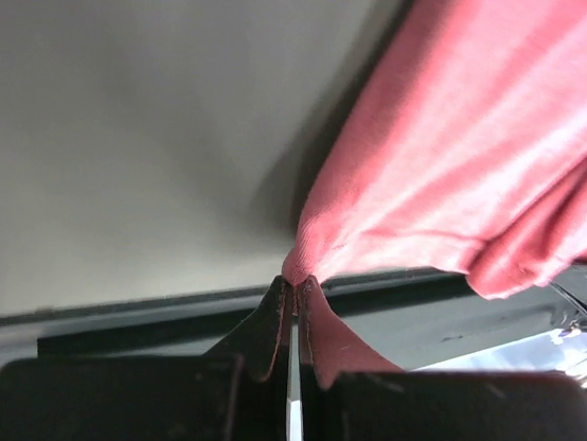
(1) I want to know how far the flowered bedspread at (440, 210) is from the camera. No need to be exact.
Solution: I don't see a flowered bedspread.
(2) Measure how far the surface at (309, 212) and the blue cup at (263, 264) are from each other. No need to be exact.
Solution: I can't find the blue cup in this picture.
(3) Kindly provide the distance between the pinched cloth at (315, 254) and the surface at (519, 225). No need to be exact.
Solution: 10 centimeters
